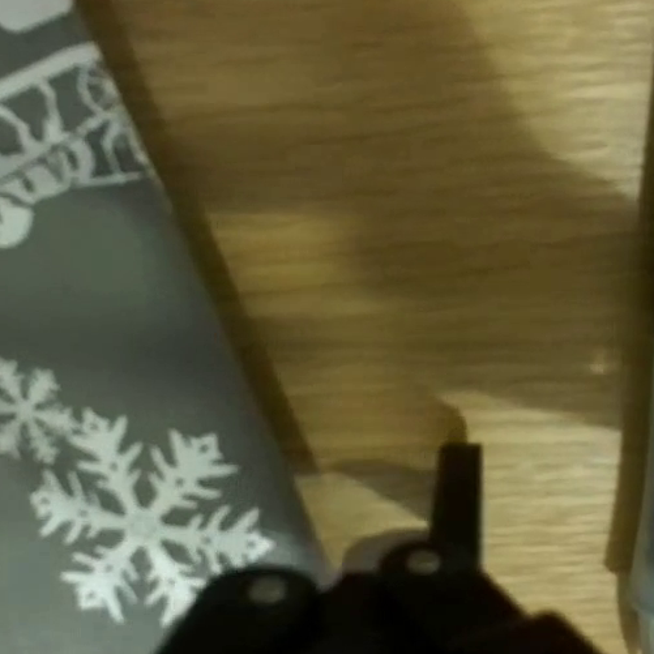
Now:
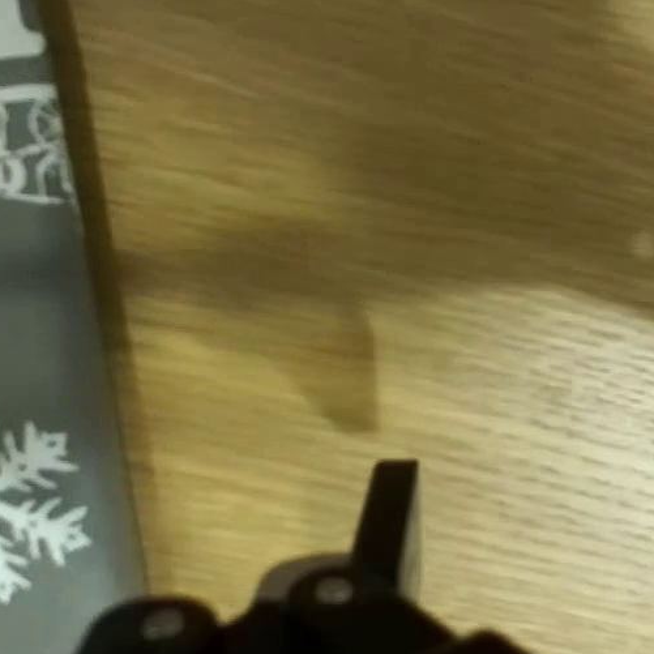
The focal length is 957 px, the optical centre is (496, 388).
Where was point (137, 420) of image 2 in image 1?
[281, 404]
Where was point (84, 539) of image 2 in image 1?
[265, 543]
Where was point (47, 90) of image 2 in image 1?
[89, 51]
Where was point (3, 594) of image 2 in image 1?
hidden
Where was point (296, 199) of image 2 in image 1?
[391, 105]
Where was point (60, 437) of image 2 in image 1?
[210, 439]
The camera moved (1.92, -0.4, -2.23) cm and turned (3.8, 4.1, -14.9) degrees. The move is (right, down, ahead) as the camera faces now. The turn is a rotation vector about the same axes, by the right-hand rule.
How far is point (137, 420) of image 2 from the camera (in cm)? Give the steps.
Match in image 1: (281, 404)
Lens distortion: small
Without the rotation = (281, 404) rotated by (-3.8, -4.1, 14.9) degrees = (203, 402)
Parallax in x = 203 - 137 = 66 px
Pixels from centre = 203 - 496 = -293 px
Depth = (focal length × move right - pixels from centre × move ahead) / parallax = (957 × 1.92 - (-293) × (-2.23)) / 66 = (1837.44 - 653.39) / 66 = 1184.05 / 66 = 17.9 cm
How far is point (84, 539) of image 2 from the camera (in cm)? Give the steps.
Match in image 1: (265, 543)
Lens distortion: small
Without the rotation = (265, 543) rotated by (-3.8, -4.1, 14.9) degrees = (147, 536)
Parallax in x = 147 - 84 = 63 px
Pixels from centre = 147 - 496 = -349 px
Depth = (focal length × move right - pixels from centre × move ahead) / parallax = (957 × 1.92 - (-349) × (-2.23)) / 63 = (1837.44 - 778.27) / 63 = 1059.17 / 63 = 16.8 cm
